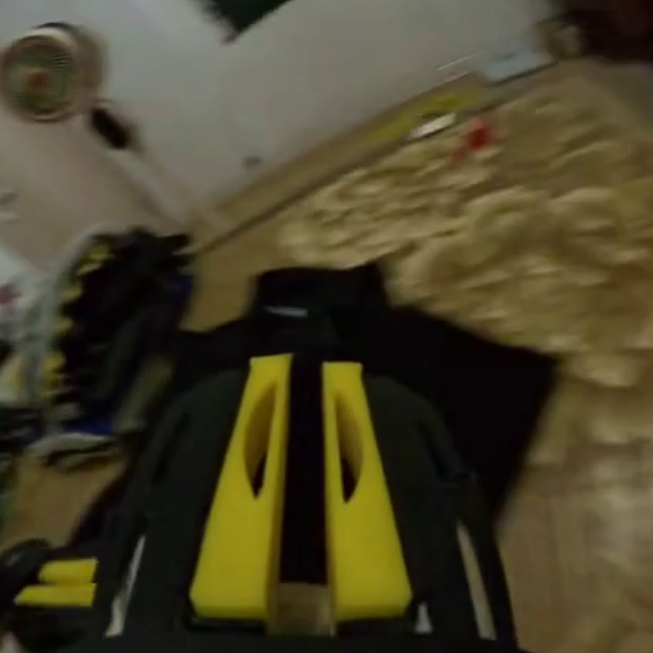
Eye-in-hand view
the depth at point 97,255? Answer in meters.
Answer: Approximately 0.576 m.
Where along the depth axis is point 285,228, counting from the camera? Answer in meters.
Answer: Approximately 0.667 m.
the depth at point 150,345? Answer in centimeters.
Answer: Approximately 61.0 cm.
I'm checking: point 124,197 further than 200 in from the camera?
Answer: No.
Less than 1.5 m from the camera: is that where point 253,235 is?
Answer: Yes.
